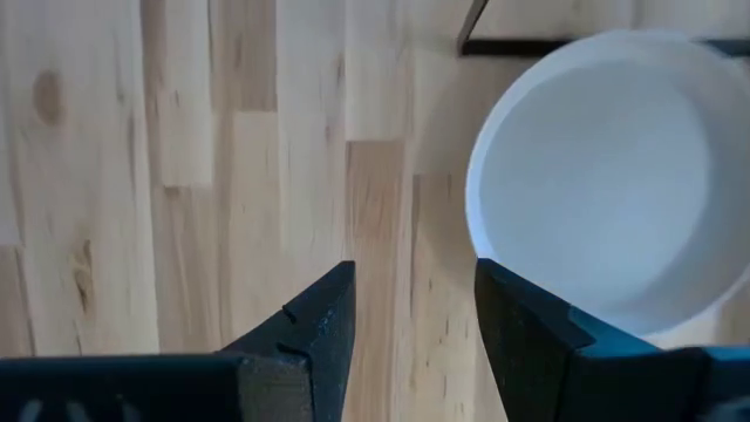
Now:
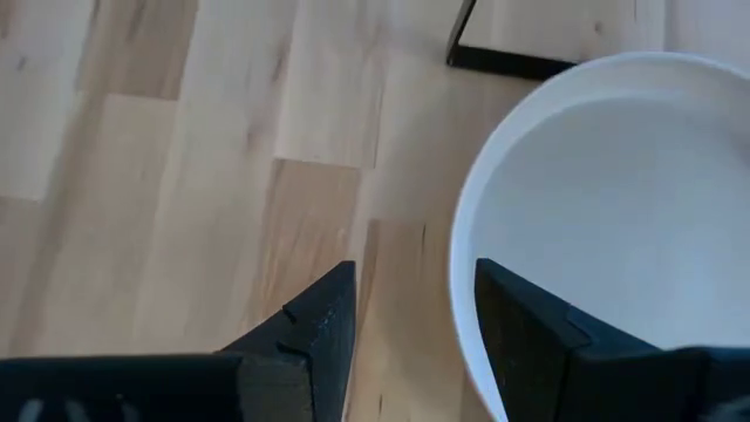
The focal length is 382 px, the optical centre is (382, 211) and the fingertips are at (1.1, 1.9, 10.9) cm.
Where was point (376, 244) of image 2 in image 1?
[419, 191]
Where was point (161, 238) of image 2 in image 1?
[285, 206]
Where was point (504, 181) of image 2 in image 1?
[505, 141]
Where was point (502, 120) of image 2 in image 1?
[502, 95]
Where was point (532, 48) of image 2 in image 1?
[523, 32]
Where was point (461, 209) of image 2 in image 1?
[471, 167]
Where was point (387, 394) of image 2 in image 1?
[434, 279]
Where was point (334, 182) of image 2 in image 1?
[387, 152]
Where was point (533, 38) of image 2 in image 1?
[523, 21]
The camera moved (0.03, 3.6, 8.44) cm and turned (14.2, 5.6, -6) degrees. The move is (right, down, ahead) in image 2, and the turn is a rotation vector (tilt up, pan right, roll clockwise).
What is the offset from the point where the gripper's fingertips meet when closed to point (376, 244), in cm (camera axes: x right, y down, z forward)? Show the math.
Match in image 1: (419, 191)
Lens distortion: small
Corrected for the turn = (419, 191) rotated by (-14.2, -5.6, 6) degrees = (379, 289)
Disparity in y = 289 - 244 = 45 px
Pixels from centre = 289 - 211 = 78 px
Depth = (focal length × move down - pixels from centre × move ahead) / disparity = (382 × 3.6 - 78 × 8.44) / 45 = (1375.2 - 658.32) / 45 = 716.88 / 45 = 15.9 cm
Right of the camera = (x - centre x) × depth / focal length = (376 - 382) × 15.9 / 382 = -0.2 cm
Down from the camera = (y - centre y) × depth / focal length = (244 - 211) × 15.9 / 382 = 1.4 cm
Offset = (right, down, depth) - fingertips = (-0.2, 1.4, 15.9) - (1.1, 1.9, 10.9) = (-1.3, -0.5, 5.0) cm
Would closing now pinch that exact spot? no
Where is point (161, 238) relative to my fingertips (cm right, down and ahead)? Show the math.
Match in image 1: (285, 206)
Lens distortion: small
Corrected for the turn = (285, 206) rotated by (-14.2, -5.6, 6) degrees = (237, 291)
Disparity in x = 237 - 161 = 76 px
Pixels from centre = 237 - 382 = -145 px
Depth = (focal length × move right - pixels from centre × move ahead) / disparity = (382 × 0.03 - (-145) × 8.44) / 76 = (11.46 - (-1223.8)) / 76 = 1235.26 / 76 = 16.3 cm
Right of the camera = (x - centre x) × depth / focal length = (161 - 382) × 16.3 / 382 = -9.4 cm
Down from the camera = (y - centre y) × depth / focal length = (238 - 211) × 16.3 / 382 = 1.2 cm
Offset = (right, down, depth) - fingertips = (-9.4, 1.2, 16.3) - (1.1, 1.9, 10.9) = (-10.5, -0.7, 5.4) cm
Would closing now pinch that exact spot? no
